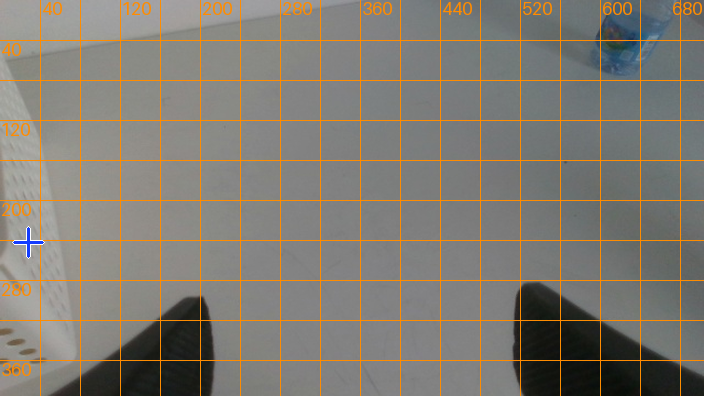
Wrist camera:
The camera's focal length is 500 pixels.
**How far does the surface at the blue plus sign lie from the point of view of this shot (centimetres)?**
30.6 cm

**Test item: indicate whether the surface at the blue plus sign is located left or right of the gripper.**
left

